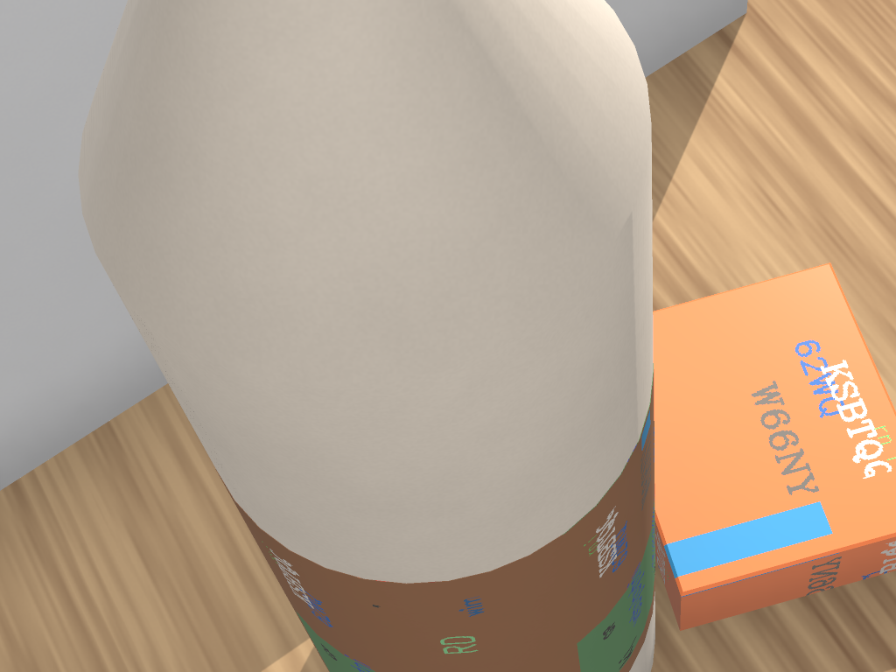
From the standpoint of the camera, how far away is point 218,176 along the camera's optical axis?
0.22 meters

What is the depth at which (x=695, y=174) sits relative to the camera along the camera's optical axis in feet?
1.71

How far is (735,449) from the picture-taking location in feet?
1.45

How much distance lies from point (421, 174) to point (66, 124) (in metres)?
0.20

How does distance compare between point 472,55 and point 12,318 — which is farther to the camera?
point 12,318

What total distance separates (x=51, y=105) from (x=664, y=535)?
0.19 metres

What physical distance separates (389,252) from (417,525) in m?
0.07

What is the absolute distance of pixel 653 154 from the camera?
20.69 inches

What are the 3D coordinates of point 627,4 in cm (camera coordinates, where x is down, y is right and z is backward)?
(-10.1, 5.5, -50.4)

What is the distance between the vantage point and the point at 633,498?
32.4 centimetres

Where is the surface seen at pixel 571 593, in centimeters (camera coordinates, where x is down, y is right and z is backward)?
(5.1, 2.4, -32.7)

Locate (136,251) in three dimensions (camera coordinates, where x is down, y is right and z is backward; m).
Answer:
(-0.012, -0.044, -0.236)

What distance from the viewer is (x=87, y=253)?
0.44m

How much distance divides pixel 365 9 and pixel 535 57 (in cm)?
2.9

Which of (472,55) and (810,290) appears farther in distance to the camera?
(810,290)

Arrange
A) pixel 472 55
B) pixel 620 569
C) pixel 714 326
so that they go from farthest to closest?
1. pixel 714 326
2. pixel 620 569
3. pixel 472 55

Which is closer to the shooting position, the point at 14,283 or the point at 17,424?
the point at 14,283

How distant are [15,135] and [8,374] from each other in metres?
0.09

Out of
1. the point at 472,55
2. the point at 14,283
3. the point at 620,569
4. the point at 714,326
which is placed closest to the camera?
the point at 472,55

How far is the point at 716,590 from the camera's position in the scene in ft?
1.40

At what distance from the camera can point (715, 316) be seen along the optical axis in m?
0.46

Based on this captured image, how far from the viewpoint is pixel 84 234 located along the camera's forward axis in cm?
43.1
